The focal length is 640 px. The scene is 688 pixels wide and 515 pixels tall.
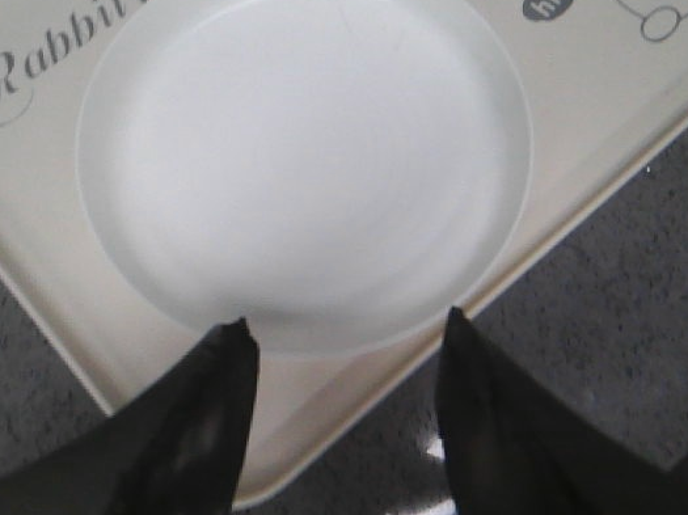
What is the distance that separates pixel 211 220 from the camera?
26.5cm

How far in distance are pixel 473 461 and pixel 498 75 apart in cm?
20.1

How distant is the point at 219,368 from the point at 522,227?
0.621 feet

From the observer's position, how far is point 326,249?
0.860ft

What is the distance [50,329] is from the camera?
24.6cm

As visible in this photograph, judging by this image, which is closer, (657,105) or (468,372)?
(468,372)

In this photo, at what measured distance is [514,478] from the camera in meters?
0.087

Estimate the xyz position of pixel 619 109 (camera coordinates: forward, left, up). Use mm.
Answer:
(278, -120, 65)

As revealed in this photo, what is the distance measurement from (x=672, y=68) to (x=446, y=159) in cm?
11.1

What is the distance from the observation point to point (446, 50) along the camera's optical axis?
0.278 metres

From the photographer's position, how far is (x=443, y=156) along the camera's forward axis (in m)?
0.270

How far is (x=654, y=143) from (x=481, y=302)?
0.103 m

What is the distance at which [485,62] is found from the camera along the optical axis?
270mm

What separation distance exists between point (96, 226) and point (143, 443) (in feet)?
0.620

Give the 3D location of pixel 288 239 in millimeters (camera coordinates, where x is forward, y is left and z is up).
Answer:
(263, 23, 8)

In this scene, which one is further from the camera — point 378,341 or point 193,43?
point 193,43

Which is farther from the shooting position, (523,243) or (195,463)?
(523,243)

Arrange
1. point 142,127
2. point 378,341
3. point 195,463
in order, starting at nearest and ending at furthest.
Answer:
point 195,463 < point 378,341 < point 142,127

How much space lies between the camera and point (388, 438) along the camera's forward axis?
251 mm

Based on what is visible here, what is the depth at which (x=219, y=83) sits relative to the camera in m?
0.278

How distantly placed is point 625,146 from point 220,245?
0.579 ft

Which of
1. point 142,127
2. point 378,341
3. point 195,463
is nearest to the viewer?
point 195,463

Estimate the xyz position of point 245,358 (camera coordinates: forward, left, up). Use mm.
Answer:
(118, 18, -18)
